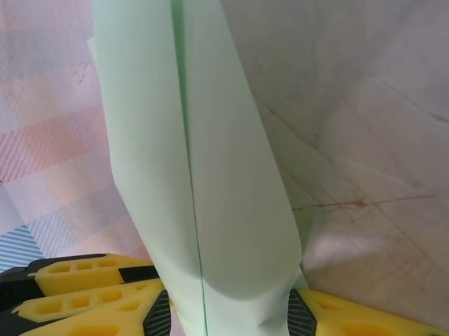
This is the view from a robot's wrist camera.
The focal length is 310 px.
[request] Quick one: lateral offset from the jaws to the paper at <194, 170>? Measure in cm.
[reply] Left by 0.9 centimetres.
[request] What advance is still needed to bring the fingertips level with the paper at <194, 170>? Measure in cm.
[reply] 0.6 centimetres.
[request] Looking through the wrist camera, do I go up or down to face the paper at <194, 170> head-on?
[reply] Up.
